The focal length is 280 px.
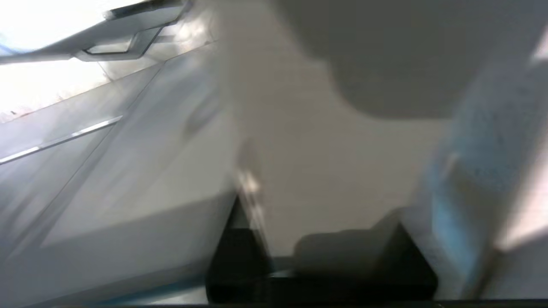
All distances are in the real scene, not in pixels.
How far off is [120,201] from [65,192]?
0.380ft

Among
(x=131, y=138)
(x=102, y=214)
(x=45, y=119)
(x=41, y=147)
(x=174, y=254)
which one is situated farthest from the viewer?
(x=45, y=119)

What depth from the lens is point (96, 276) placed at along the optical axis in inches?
8.10

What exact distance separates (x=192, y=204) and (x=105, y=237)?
0.272ft

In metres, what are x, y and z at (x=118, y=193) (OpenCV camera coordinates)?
(-0.166, 0.041, 0.292)

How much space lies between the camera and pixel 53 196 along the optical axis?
1.103 ft

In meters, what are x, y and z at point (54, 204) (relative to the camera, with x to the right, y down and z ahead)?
(-0.259, 0.058, 0.321)

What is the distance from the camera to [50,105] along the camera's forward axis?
2.825 feet

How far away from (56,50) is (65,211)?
448 mm

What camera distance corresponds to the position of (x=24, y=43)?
535 mm

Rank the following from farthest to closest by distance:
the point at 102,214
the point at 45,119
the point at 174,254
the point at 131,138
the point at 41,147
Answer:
the point at 45,119 > the point at 41,147 > the point at 131,138 > the point at 102,214 > the point at 174,254

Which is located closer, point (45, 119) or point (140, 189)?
point (140, 189)

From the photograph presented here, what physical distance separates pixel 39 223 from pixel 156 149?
0.144 meters

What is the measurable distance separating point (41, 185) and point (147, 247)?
277 mm

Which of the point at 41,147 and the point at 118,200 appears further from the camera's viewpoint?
the point at 41,147

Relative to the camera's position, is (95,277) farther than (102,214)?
No

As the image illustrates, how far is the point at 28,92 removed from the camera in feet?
2.796

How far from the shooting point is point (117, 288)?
0.188 metres

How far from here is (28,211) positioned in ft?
1.081

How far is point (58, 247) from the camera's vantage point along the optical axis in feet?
0.820

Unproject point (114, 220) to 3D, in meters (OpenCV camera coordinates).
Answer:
(-0.150, 0.061, 0.256)

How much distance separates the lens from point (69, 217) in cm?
28.8
